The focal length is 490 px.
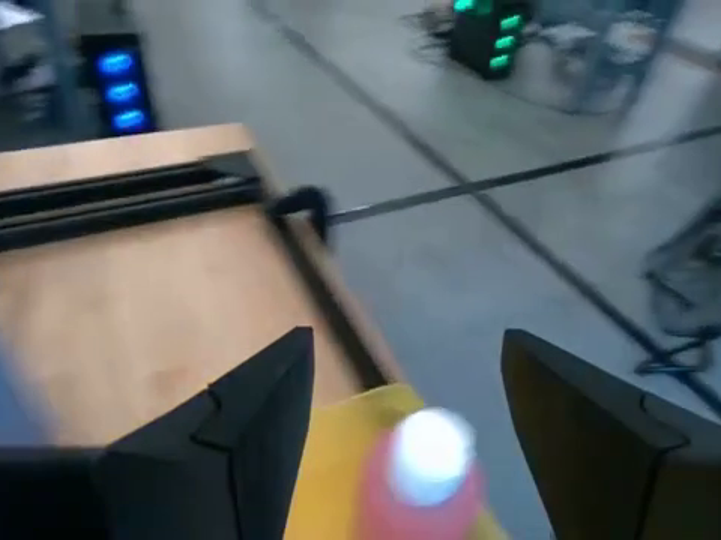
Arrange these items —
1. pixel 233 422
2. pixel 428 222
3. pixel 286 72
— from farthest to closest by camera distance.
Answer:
pixel 286 72 > pixel 428 222 > pixel 233 422

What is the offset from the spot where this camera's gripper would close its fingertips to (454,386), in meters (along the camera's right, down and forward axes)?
(0.258, 0.316, 1.288)

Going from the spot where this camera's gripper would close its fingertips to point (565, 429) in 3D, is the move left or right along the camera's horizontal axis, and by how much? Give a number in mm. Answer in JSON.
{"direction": "right", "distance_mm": 21}

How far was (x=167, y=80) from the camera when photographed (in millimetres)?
2721

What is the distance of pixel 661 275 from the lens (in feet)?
5.639

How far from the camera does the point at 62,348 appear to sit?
38.4 centimetres

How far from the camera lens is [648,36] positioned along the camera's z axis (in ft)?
9.776

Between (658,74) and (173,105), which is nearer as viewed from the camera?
(173,105)

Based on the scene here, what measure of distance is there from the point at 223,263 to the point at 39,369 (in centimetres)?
17.1

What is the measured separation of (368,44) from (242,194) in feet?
10.900

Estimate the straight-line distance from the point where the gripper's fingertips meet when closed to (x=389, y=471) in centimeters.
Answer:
9.9

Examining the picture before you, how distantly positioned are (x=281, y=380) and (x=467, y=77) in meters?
3.458

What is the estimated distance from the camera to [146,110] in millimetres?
2070

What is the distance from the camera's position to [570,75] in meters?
3.289

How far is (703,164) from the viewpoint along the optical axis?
2586mm

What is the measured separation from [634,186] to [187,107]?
2.272 meters

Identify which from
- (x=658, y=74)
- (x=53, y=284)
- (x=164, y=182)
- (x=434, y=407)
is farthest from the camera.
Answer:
(x=658, y=74)

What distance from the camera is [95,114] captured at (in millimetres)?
1987

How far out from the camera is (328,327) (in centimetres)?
42.2

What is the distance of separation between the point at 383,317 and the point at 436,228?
536mm

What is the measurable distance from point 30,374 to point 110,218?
177 mm

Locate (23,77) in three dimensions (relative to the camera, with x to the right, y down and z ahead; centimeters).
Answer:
(-145.6, -83.4, 210.2)

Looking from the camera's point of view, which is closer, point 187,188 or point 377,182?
point 187,188

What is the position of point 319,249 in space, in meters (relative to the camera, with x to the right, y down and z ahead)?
(-0.040, -0.020, 0.481)

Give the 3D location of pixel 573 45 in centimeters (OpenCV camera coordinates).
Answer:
(137.5, -145.2, 310.2)

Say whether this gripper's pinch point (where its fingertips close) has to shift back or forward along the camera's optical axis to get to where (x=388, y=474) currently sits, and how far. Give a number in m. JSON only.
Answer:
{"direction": "forward", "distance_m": 0.078}

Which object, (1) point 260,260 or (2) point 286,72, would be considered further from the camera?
(2) point 286,72
